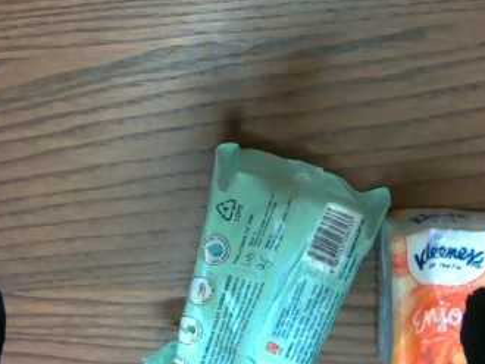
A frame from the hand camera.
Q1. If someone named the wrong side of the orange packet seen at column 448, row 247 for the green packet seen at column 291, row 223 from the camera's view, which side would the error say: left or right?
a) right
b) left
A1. a) right

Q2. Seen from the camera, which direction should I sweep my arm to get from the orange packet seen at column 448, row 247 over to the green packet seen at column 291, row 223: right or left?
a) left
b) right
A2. a) left

